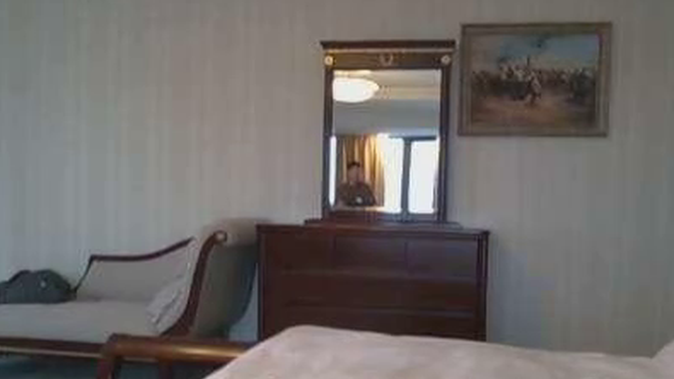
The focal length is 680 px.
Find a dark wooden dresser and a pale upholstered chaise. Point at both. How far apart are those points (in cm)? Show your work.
Dark wooden dresser: pixel (400, 279), depth: about 315.1 cm
Pale upholstered chaise: pixel (188, 287), depth: about 304.0 cm
Difference across the image: about 95.7 cm
Depth difference = 315.1 - 304.0 = 11.1 cm
Total distance = sqrt(difference across the image^2 + depth difference^2) = sqrt(95.7^2 + 11.1^2) = 96.3 cm
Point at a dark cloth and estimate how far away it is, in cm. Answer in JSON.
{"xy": [33, 285], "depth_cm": 353.9}
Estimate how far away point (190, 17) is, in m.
3.65
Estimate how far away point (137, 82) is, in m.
3.70
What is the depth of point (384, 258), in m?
3.16
